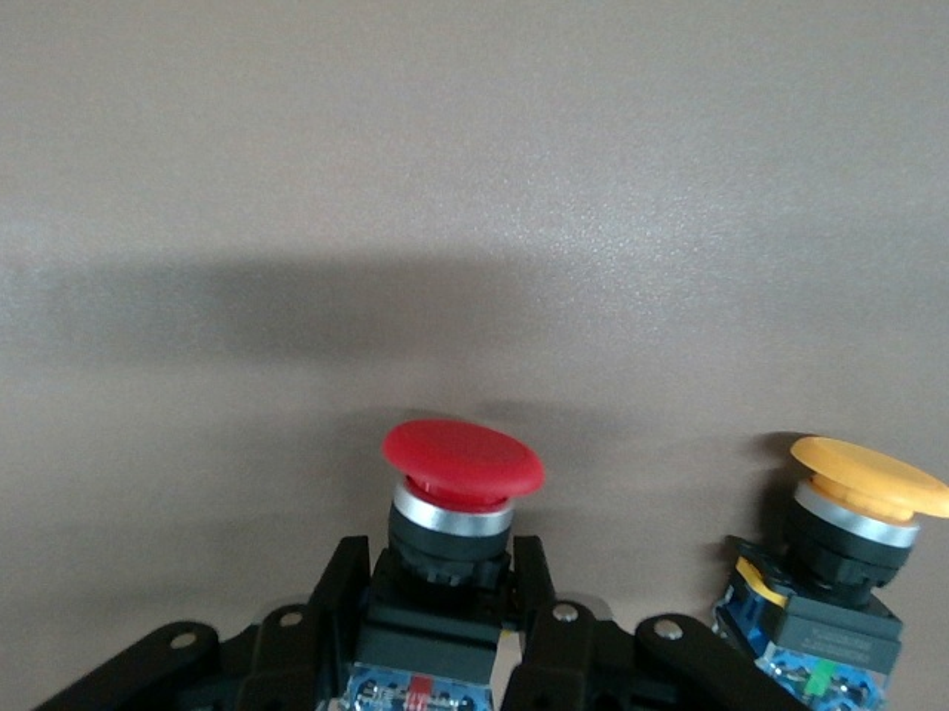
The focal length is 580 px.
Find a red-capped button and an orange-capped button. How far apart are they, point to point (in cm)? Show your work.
Red-capped button: at (463, 459), depth ≈ 12.7 cm
Orange-capped button: at (863, 482), depth ≈ 14.2 cm
Offset across the image ≈ 10.0 cm
Depth offset = 14.2 − 12.7 = 1.5 cm
Total distance = √(offset across the image² + depth offset²) = √(10.0² + 1.5²) = 10.1 cm
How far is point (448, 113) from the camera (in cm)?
15.2
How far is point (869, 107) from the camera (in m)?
0.153
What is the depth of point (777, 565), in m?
0.160
